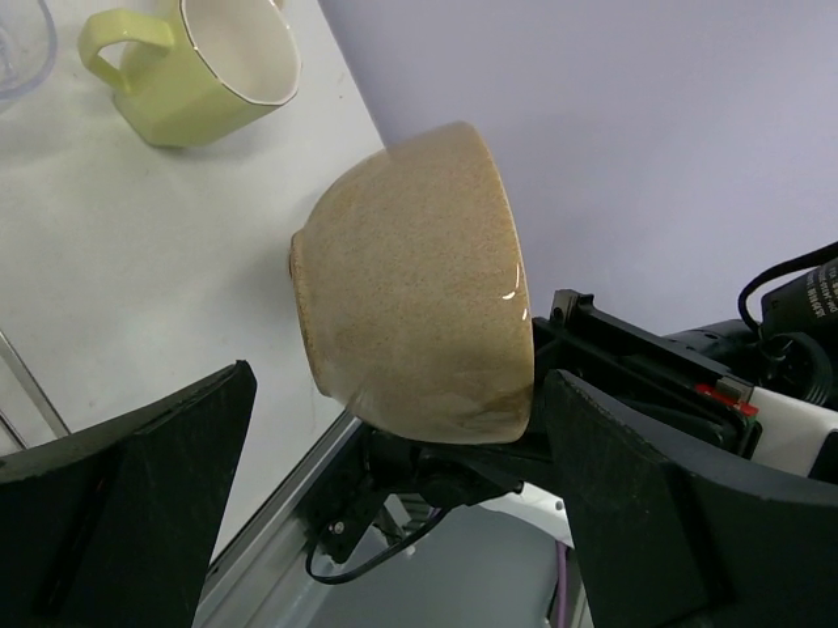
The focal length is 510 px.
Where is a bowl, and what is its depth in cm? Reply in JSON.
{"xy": [419, 276], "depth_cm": 13.9}
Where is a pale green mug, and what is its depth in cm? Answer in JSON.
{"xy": [197, 66], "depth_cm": 28.1}
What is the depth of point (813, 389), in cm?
20.8
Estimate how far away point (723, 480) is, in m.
0.070
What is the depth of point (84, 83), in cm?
33.3
